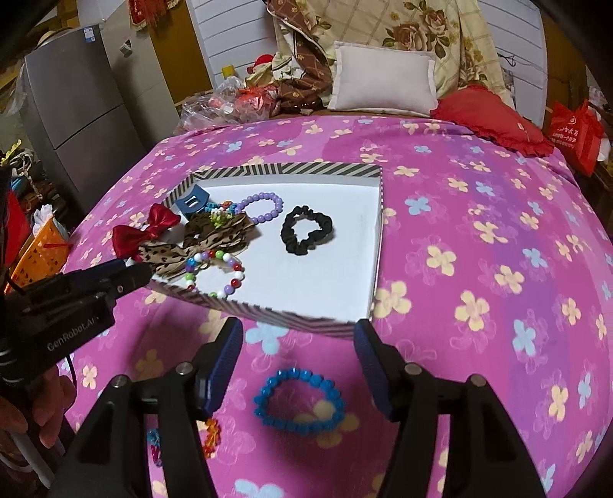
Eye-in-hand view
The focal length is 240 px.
| the point at column 176, row 300 camera distance (mm) | 245 |
| measured distance the point at column 264, row 354 to the point at column 259, row 436 (mm) | 72 |
| depth of the point at column 329, row 232 (mm) | 245 |
| the point at column 385, row 162/the point at column 277, row 203 closer to camera | point at column 277, row 203 |
| depth at the point at column 345, row 158 (mm) | 384 |
| farthest of the point at column 264, row 354 and the point at column 259, row 436 | point at column 264, row 354 |
| distance from the point at column 345, row 158 to the point at column 329, row 232 (mm) | 214 |
